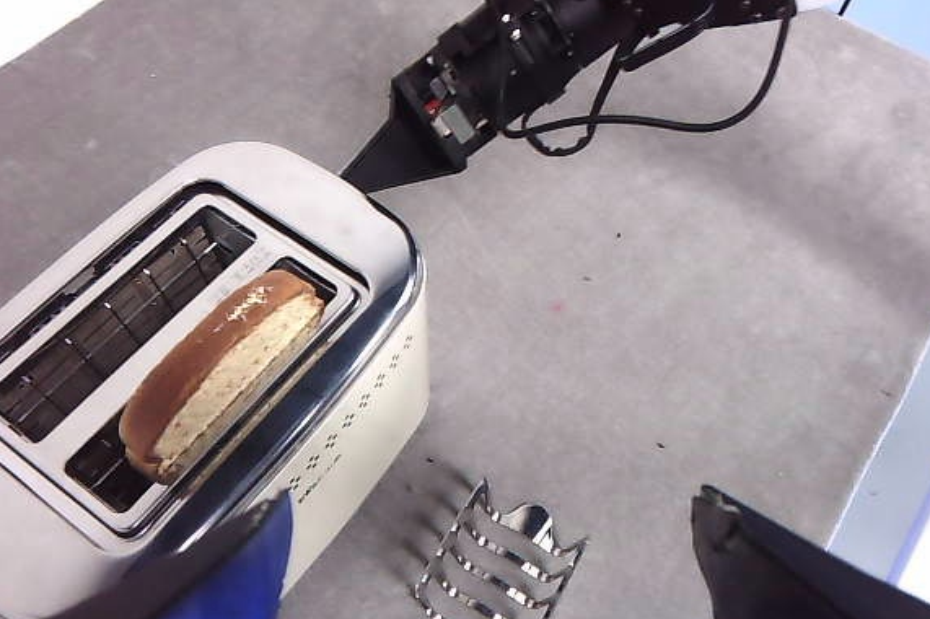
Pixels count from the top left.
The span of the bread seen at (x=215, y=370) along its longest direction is 0.104 metres.
